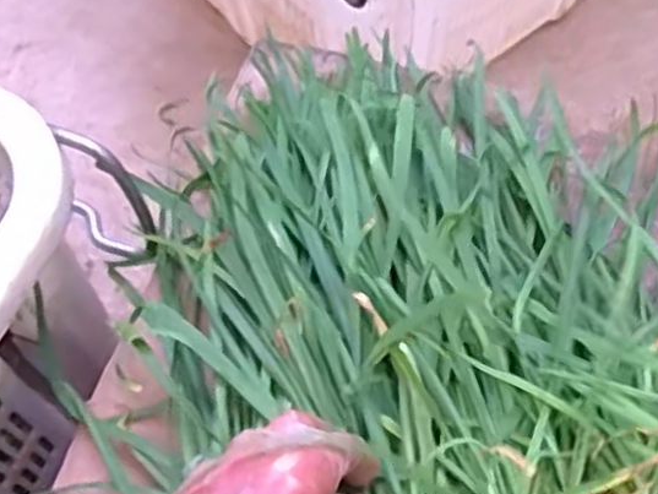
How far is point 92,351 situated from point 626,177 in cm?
36.2

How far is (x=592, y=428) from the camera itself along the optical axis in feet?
1.366

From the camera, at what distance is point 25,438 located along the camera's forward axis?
0.577m

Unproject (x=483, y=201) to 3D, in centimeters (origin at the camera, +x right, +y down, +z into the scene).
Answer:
(9.1, -2.7, 52.8)

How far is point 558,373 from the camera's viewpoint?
1.427 ft

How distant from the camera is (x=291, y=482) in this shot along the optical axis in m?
0.357

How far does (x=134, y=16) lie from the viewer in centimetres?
99.3

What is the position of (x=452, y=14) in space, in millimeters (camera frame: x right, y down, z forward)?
(113, -208, 823)

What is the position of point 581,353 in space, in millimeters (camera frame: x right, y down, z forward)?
(130, 54, 447)

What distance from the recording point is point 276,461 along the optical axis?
0.363 metres

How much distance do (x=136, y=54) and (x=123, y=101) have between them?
0.166ft

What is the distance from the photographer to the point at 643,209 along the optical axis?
22.26 inches

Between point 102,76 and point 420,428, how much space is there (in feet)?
2.135

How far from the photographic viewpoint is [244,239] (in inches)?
20.47

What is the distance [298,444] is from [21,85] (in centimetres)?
71.9

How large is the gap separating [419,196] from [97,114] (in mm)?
521

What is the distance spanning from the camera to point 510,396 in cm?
45.2
